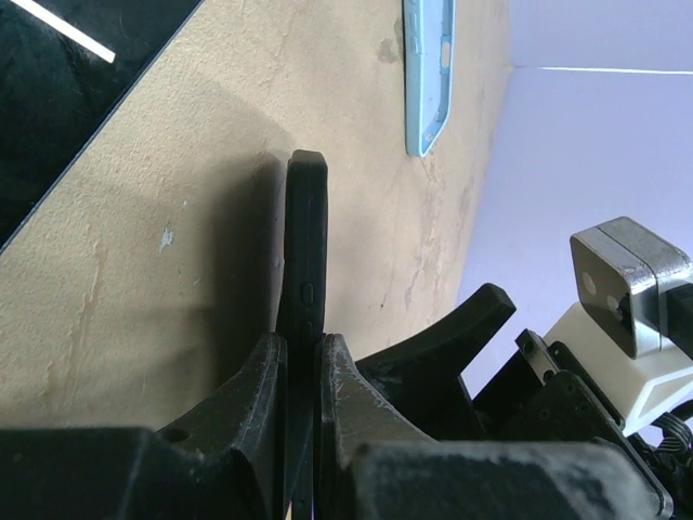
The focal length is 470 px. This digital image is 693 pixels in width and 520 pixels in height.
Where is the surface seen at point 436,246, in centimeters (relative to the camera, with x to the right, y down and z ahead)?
(10.3, -1.5, 53.9)

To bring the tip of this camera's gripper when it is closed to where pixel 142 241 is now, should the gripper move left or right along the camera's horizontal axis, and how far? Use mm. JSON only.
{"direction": "left", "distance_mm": 46}

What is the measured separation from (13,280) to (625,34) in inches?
33.36

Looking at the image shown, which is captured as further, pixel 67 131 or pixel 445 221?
pixel 445 221

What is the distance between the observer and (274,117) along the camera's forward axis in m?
0.181

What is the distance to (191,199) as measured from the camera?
5.82 inches

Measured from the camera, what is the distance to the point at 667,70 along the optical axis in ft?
2.475

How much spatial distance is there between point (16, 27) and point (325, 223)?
0.080 meters

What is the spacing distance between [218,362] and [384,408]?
0.365ft

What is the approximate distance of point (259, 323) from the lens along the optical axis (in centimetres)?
20.2

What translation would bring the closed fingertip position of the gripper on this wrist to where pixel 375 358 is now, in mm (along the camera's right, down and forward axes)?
(27, 23, 86)

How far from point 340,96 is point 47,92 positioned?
0.160 meters

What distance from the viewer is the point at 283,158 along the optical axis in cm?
19.5

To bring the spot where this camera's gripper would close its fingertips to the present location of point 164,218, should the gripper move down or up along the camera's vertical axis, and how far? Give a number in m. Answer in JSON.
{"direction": "up", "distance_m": 0.039}

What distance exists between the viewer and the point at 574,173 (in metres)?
0.791

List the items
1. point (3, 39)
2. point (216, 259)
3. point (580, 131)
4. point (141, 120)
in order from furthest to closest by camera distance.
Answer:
point (580, 131), point (216, 259), point (141, 120), point (3, 39)

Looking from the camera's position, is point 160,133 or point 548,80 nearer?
point 160,133

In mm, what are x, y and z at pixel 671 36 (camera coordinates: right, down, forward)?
(469, -322, 682)

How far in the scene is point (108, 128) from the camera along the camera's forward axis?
0.115 m

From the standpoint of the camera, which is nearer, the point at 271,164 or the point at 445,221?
the point at 271,164

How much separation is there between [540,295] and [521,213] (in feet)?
0.467

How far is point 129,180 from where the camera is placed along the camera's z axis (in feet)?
0.405

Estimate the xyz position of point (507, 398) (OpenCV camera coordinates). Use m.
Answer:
(0.078, 0.067, 0.228)

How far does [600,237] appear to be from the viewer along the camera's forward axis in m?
0.189

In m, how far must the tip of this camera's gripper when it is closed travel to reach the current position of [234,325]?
0.050

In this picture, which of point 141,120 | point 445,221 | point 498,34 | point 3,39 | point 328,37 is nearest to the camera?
point 3,39

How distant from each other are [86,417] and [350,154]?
7.15 inches
